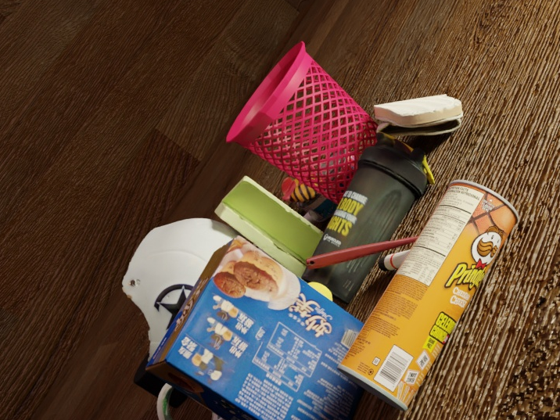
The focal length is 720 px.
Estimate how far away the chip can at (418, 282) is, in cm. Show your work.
Edges: (491, 190), (369, 392)
Actual size across the line of sight ≈ 22.5 cm
Size in pixels = √((491 - 369)² + (392 - 190)²) = 236 px
Distance = focal length × actual size / size in pixels = 720 × 22.5 / 236 = 68.6 cm
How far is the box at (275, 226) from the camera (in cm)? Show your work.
Edges: (227, 193), (311, 254)
Actual size across the line of sight ≈ 15.2 cm
Size in pixels = √((311 - 227)² + (254 - 193)²) = 104 px
Distance = focal length × actual size / size in pixels = 720 × 15.2 / 104 = 105.2 cm
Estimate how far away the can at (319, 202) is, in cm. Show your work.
Edges: (357, 155), (317, 226)
Actual size across the line of sight ≈ 14.0 cm
Size in pixels = √((357 - 317)² + (226 - 155)²) = 81 px
Distance = focal length × actual size / size in pixels = 720 × 14.0 / 81 = 124.4 cm
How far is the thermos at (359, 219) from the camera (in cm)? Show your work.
Edges: (409, 146), (317, 282)
Actual size across the line of sight ≈ 21.3 cm
Size in pixels = √((409 - 317)² + (282 - 146)²) = 164 px
Distance = focal length × actual size / size in pixels = 720 × 21.3 / 164 = 93.5 cm
